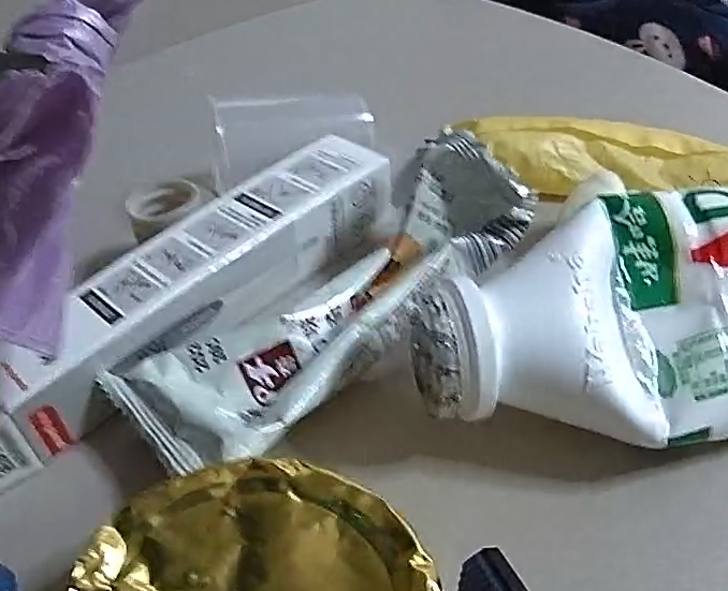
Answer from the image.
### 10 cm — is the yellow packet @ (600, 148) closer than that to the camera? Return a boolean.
False

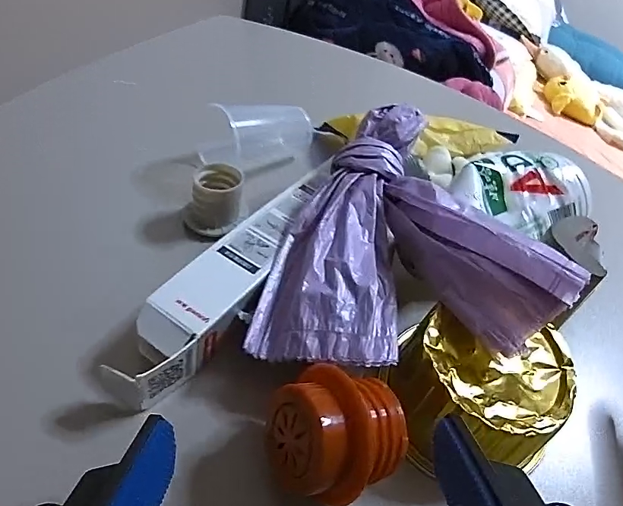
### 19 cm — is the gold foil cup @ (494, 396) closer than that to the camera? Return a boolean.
True

